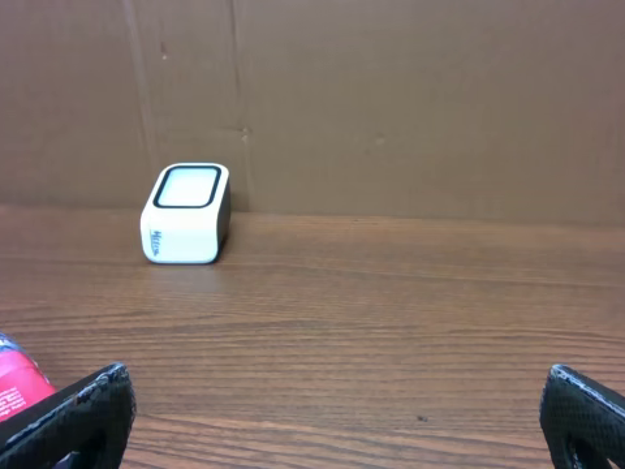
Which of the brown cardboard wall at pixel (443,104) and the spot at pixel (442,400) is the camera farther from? The brown cardboard wall at pixel (443,104) is deeper.
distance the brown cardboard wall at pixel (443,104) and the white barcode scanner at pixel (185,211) About 36.0 cm, straight-line.
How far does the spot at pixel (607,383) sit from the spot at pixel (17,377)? 43.3 cm
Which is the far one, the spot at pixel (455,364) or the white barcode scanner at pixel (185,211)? The white barcode scanner at pixel (185,211) is the farther one.
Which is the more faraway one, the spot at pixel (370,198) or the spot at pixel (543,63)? Probably the spot at pixel (370,198).
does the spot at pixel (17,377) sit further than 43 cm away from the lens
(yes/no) No
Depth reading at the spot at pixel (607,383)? Estimated at 33.1 cm.
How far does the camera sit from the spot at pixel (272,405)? I'd say 32.3 cm.
